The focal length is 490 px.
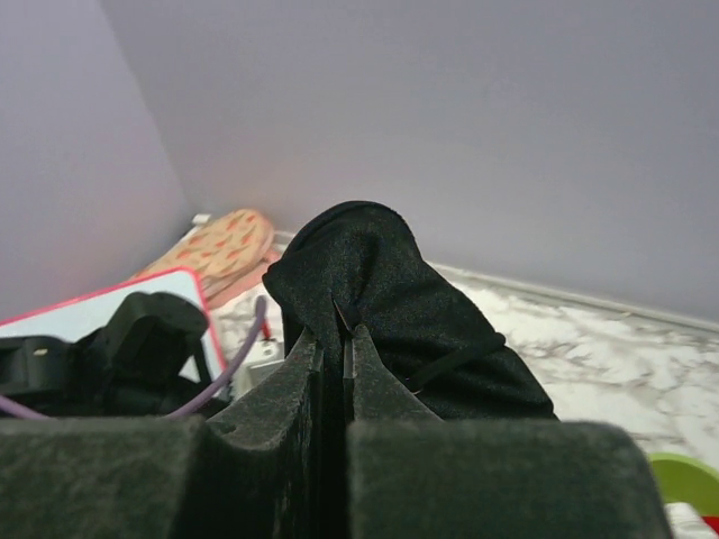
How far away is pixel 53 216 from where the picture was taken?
0.81m

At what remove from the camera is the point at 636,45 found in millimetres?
550

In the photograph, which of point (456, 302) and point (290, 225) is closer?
point (456, 302)

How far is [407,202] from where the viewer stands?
83.4cm

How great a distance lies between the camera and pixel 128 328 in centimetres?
38.0

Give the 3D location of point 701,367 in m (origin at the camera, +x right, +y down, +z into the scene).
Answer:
(0.473, 0.136, 0.666)

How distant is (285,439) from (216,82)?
87.9cm

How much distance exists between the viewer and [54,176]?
2.634 feet

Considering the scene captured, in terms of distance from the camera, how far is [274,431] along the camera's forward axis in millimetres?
71

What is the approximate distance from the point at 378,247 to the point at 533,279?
0.72 meters

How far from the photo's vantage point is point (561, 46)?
22.93 inches

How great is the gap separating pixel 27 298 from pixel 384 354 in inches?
33.58

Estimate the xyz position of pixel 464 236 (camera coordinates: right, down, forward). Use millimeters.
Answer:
(178, -56, 829)

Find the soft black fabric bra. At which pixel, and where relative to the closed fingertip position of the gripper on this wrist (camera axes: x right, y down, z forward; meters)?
[385,298], offset (0.015, -0.010, 0.008)

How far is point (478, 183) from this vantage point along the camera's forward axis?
29.60 inches

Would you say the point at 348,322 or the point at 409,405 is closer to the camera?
the point at 409,405

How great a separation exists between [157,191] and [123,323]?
69.3 cm

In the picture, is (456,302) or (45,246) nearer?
(456,302)
